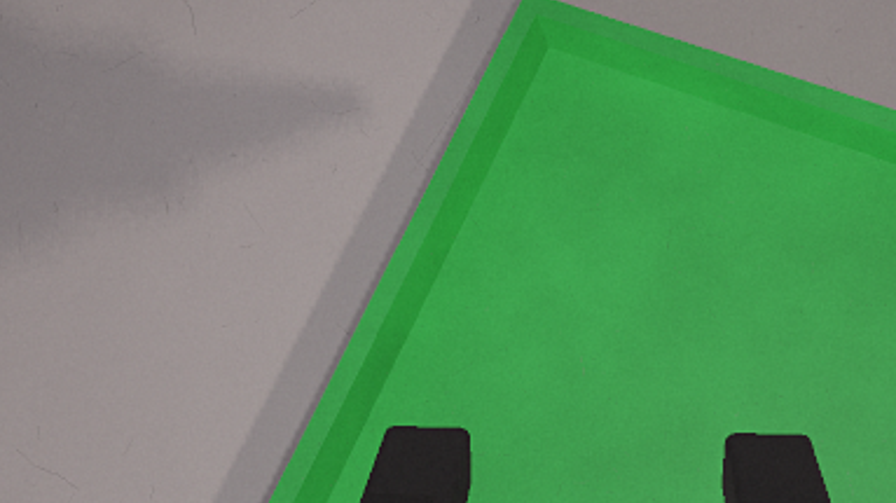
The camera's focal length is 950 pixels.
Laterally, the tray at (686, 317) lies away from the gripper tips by 2.3 cm right.
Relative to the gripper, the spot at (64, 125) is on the left.
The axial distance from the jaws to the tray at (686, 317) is 12.9 cm.
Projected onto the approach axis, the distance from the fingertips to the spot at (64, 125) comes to 19.4 cm.
